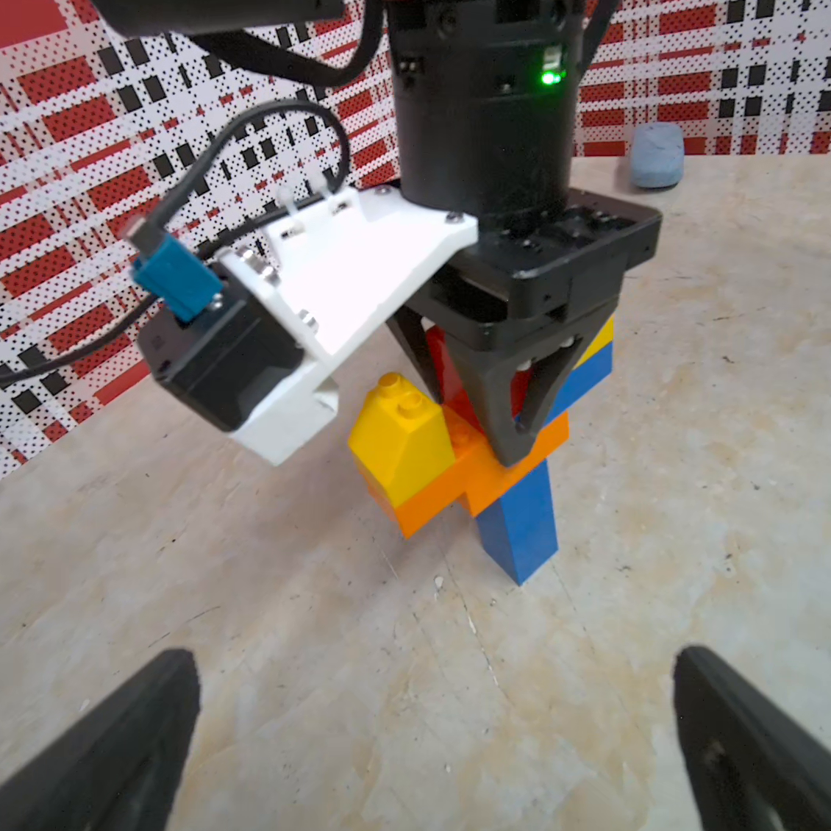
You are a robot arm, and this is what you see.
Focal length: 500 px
Estimate the yellow brick at x=400, y=442's real width, not how big it looks in the image.

3.9 centimetres.

